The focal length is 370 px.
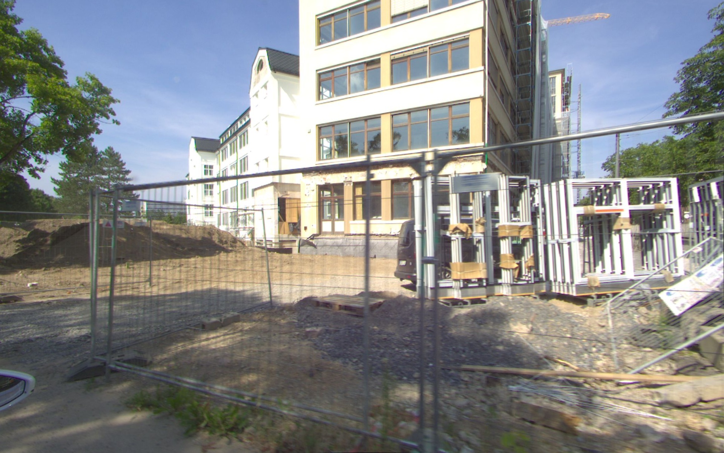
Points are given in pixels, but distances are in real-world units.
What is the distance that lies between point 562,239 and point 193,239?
23.3 metres

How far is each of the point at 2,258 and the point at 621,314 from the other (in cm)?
2161

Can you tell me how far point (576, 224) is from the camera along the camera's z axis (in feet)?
24.5

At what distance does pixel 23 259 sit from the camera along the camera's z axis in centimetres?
1678

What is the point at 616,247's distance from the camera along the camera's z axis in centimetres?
790

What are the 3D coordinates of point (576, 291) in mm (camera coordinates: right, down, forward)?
(4307, 1119, 7436)

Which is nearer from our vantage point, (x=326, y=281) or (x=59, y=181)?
(x=326, y=281)

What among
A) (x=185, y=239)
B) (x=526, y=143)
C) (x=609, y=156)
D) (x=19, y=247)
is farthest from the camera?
(x=609, y=156)

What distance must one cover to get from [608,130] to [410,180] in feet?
72.9

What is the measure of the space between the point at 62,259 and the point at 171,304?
13082 millimetres

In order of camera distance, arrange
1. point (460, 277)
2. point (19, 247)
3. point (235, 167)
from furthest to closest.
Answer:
point (235, 167) → point (19, 247) → point (460, 277)

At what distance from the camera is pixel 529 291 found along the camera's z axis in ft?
24.1

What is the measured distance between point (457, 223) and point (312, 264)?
33.3 feet

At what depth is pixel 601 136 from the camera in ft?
6.24

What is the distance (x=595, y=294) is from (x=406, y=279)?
13.1ft

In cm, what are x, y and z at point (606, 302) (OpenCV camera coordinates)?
(494, 135, 749)

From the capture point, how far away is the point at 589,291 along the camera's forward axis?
7.47 meters

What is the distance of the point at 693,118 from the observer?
1.70 m

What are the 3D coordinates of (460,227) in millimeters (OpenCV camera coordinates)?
(1831, -115, 6936)

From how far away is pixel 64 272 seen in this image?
13071mm

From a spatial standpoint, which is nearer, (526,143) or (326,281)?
(526,143)

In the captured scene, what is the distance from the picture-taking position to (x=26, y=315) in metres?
7.09

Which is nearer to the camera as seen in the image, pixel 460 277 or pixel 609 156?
pixel 460 277
